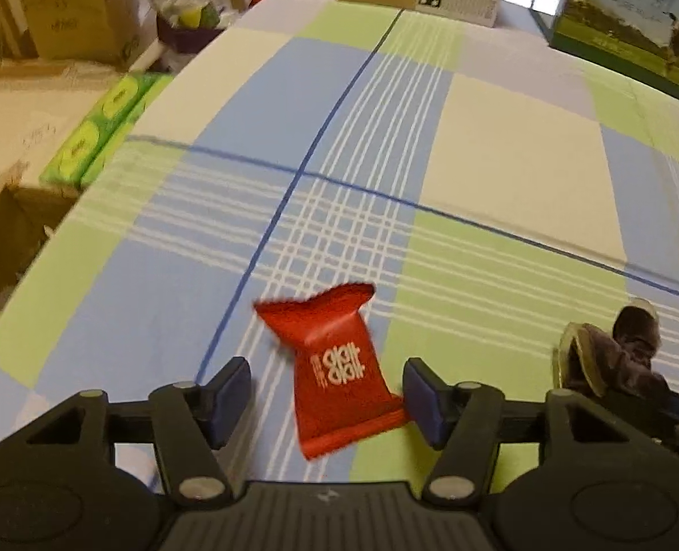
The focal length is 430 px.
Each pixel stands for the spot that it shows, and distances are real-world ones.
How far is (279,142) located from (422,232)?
0.347ft

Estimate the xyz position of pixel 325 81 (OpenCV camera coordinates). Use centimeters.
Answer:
(-1.0, -14.6, 30.0)

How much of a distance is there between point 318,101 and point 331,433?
224 mm

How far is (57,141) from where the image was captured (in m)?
0.635

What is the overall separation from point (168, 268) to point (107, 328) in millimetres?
43

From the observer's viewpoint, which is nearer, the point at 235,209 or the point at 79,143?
the point at 235,209

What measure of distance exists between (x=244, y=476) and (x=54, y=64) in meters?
1.067

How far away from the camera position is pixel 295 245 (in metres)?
0.215

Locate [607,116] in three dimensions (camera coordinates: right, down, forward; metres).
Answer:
(0.258, -0.150, 0.329)

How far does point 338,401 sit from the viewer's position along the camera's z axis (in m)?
0.156

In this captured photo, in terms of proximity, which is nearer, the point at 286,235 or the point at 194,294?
the point at 194,294

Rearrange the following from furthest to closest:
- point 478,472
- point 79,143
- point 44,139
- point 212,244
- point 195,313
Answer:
point 44,139 → point 79,143 → point 212,244 → point 195,313 → point 478,472

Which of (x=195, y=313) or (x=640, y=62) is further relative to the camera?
(x=640, y=62)

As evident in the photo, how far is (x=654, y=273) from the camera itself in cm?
22.9

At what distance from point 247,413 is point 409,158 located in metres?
0.180

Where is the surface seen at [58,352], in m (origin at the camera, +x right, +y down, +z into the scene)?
(-0.132, 0.037, 0.167)

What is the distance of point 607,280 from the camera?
0.731 ft

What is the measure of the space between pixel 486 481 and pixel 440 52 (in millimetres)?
377

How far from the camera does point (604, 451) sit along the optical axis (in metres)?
0.063

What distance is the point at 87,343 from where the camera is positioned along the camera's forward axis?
0.172 m

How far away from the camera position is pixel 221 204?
226mm

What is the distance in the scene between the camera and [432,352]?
0.189 metres

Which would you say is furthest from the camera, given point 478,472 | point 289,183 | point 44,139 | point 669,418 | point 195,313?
point 44,139
